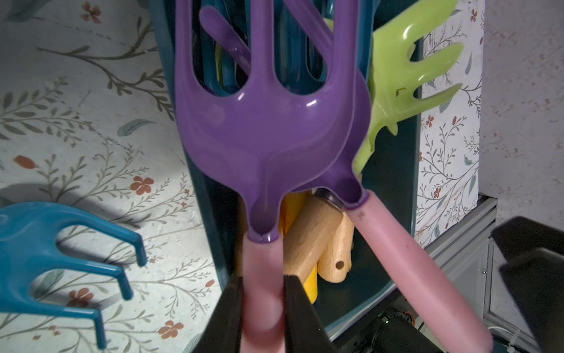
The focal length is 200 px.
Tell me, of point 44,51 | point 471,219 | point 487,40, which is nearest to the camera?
point 44,51

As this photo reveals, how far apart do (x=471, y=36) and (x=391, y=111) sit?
242mm

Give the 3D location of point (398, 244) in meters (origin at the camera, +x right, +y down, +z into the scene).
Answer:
(0.068, 0.034, 0.101)

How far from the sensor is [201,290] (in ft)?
0.560

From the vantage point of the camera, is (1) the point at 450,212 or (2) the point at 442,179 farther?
(1) the point at 450,212

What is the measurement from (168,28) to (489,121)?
0.436 m

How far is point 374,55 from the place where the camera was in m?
0.113

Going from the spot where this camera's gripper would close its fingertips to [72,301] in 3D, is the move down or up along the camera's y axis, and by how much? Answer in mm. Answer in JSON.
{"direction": "down", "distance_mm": 32}

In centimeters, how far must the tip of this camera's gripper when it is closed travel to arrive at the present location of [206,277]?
9.7

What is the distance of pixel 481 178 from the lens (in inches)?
14.02

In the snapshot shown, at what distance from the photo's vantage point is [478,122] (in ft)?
0.938

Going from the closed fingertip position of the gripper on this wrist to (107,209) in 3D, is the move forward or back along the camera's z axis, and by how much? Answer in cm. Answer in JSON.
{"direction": "forward", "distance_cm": 3.9}

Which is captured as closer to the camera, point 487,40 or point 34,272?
point 34,272

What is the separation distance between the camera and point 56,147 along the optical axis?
0.390 ft

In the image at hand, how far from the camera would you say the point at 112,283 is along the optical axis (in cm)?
14.4

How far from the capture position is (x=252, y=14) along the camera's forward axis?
6.8cm

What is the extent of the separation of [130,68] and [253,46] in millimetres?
101

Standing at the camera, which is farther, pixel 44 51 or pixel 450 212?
pixel 450 212

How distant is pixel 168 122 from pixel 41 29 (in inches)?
2.97

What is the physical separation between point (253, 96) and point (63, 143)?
12.9cm

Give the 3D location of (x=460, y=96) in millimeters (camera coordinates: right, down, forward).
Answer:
(254, -97, 258)

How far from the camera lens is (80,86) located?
0.118 meters

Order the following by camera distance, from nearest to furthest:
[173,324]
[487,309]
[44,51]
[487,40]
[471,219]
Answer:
[44,51], [173,324], [487,40], [471,219], [487,309]

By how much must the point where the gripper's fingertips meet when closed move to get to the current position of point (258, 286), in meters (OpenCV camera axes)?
(-0.003, -0.011, -0.020)

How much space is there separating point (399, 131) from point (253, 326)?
164 millimetres

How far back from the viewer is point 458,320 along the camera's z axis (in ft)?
0.312

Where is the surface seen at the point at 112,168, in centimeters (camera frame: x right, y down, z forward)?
(-10.3, -0.4, 13.1)
